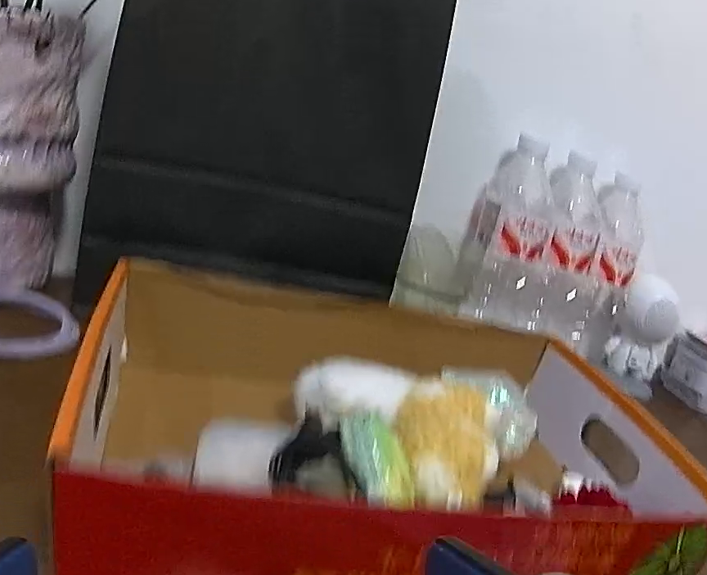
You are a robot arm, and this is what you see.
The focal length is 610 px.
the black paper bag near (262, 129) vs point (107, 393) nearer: point (107, 393)
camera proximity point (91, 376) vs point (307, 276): point (91, 376)
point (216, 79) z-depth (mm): 439
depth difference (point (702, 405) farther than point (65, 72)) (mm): 248
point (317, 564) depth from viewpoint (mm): 200
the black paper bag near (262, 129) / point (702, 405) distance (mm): 612
